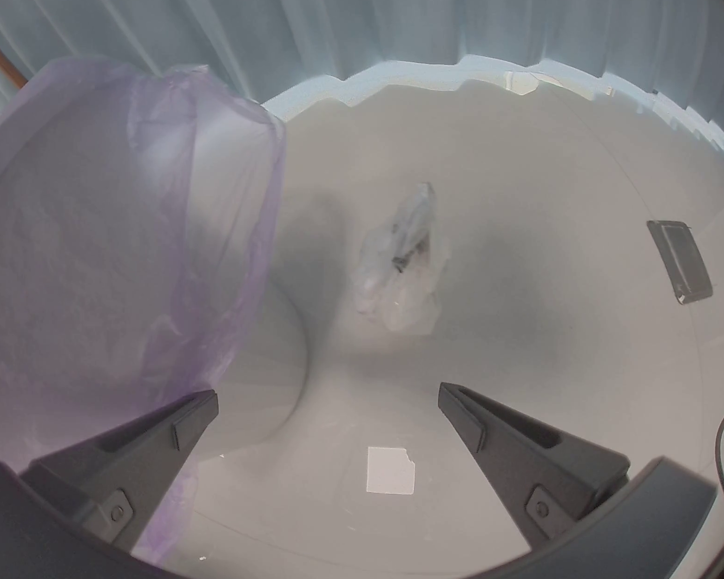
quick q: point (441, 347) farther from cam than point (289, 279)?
No

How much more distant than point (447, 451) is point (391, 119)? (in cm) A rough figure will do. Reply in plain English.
19 centimetres.

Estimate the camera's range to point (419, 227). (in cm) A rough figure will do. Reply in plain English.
16 centimetres, roughly.

